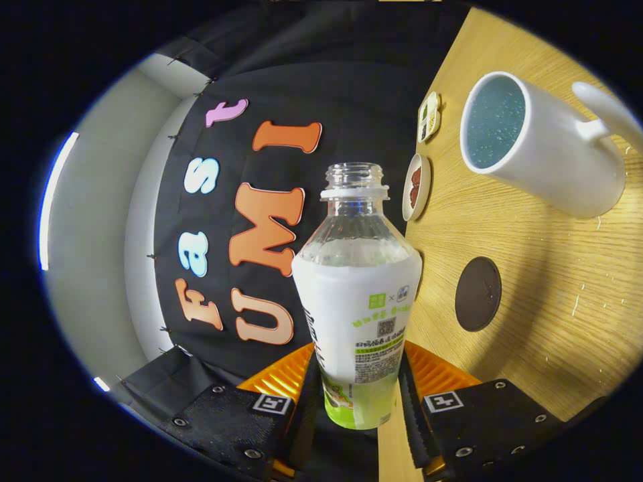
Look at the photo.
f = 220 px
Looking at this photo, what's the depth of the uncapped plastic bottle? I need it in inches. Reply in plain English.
3.0 inches.
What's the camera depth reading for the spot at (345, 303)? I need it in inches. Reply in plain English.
I'd estimate 3.1 inches.
